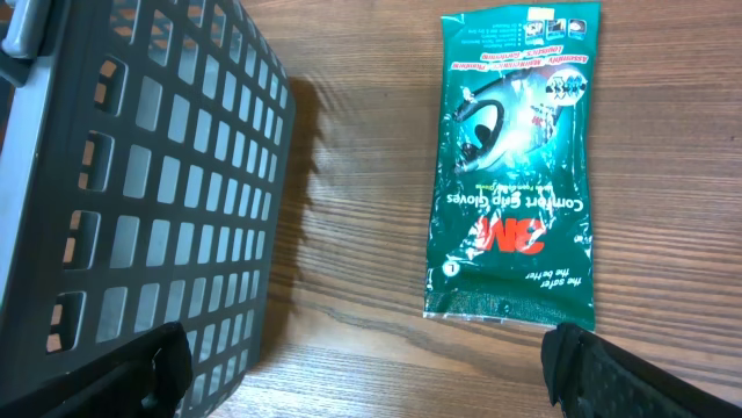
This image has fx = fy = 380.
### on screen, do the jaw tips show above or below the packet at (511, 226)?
below

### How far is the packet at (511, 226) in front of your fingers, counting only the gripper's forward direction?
around 22.1cm

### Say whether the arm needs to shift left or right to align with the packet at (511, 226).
right

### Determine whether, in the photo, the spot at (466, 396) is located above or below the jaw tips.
below

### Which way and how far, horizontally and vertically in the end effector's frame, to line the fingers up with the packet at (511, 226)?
right 12.4cm, then down 8.7cm

